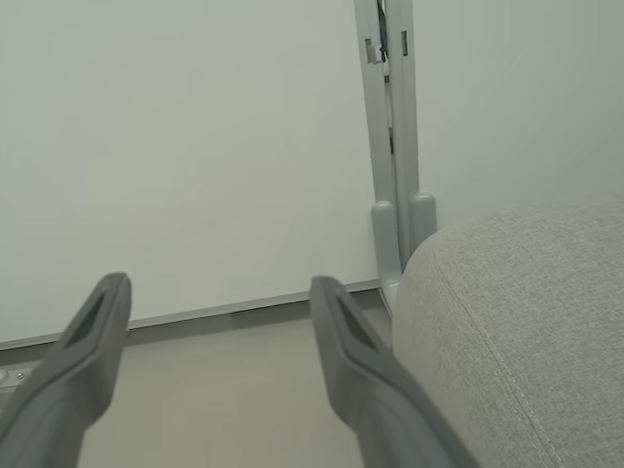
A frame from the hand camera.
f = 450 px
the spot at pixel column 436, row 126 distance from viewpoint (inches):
31.0
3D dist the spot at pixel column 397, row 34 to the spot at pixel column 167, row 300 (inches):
24.1
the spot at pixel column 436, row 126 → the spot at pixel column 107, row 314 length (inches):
30.0
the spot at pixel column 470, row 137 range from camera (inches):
31.5
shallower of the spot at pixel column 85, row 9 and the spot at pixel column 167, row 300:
spot at pixel column 85, row 9
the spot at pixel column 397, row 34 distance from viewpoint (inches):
28.4
